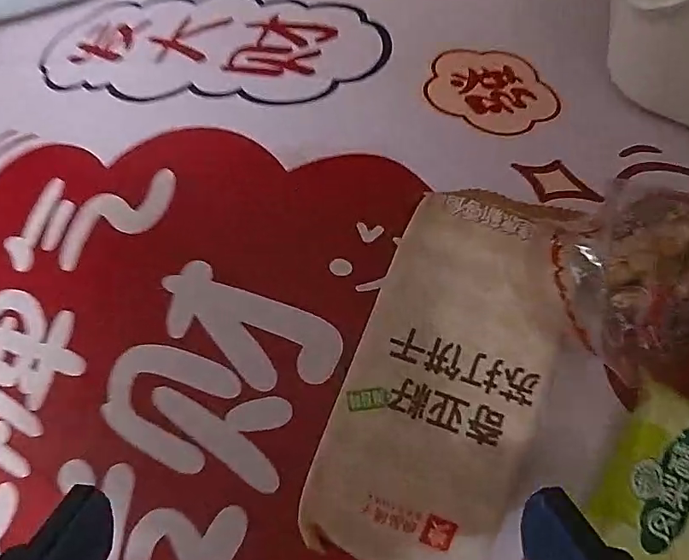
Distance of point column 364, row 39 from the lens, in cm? 22.7 centimetres
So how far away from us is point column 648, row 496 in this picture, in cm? 12.0 centimetres
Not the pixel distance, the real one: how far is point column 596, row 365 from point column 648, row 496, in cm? 4.6 centimetres
